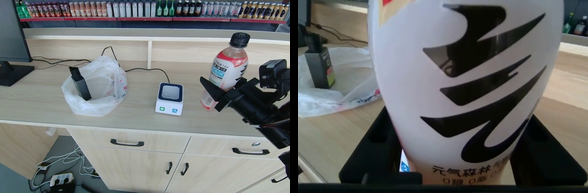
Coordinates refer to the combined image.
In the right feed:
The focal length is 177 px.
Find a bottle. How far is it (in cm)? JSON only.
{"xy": [467, 91], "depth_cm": 5.7}
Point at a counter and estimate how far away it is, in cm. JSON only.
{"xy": [580, 108], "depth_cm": 48.0}
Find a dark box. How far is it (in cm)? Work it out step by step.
Pixel: (319, 67)
Opposite edges: (307, 63), (329, 57)
Apparent size = √((329 − 307)² + (63 − 57)²) = 23 px
Real size ≈ 5.5 cm
Distance from the camera = focal length × real size ÷ apparent size = 177 × 5.5 ÷ 23 = 42.3 cm
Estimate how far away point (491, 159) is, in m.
0.076
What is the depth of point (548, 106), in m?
0.474
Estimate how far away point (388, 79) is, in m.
0.061
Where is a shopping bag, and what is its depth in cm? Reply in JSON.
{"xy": [300, 94], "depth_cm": 35.3}
